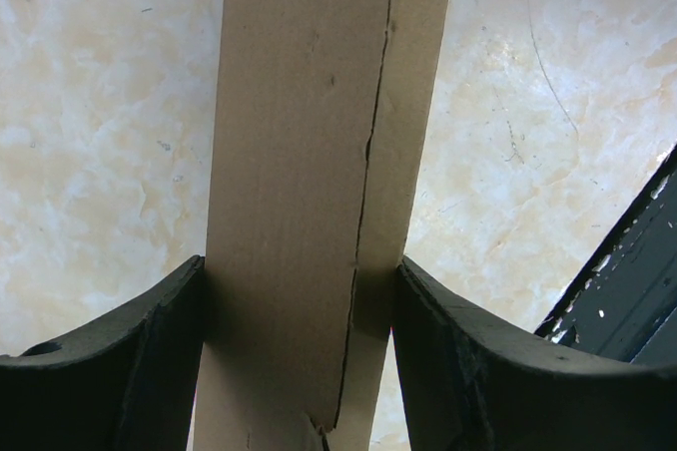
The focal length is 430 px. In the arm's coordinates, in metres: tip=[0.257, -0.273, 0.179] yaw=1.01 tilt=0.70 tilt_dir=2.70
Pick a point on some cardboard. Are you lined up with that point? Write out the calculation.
Cardboard: at (332, 36)
Going straight down, the gripper lands at: (299, 267)
Gap right in the picture ≈ 0.011 m
Gap up in the picture ≈ 0.067 m
Picture right, in the arm's axes = (cos(yaw), sin(yaw)) = (cos(1.01), sin(1.01)) = (0.532, 0.847)
Picture up, in the arm's axes = (-sin(yaw), cos(yaw)) = (-0.847, 0.532)
Move = gap right * picture right + gap up * picture up = 0.011 * (0.532, 0.847) + 0.067 * (-0.847, 0.532) = (-0.051, 0.045) m
Target = tip + move = (0.257, -0.273) + (-0.051, 0.045) = (0.206, -0.228) m
Distance to move = sqrt((-0.051)^2 + 0.045^2) = 0.068 m
Lined up (within 0.02 m)? 0.068 >= 0.02, so no
